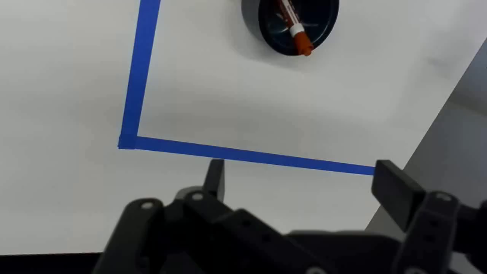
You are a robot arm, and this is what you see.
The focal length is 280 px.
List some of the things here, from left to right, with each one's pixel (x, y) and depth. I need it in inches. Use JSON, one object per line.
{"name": "blue tape", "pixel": [139, 86], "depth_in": 16.0}
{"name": "blue tape", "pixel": [142, 143], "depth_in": 17.8}
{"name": "orange marker", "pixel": [304, 46], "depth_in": 13.1}

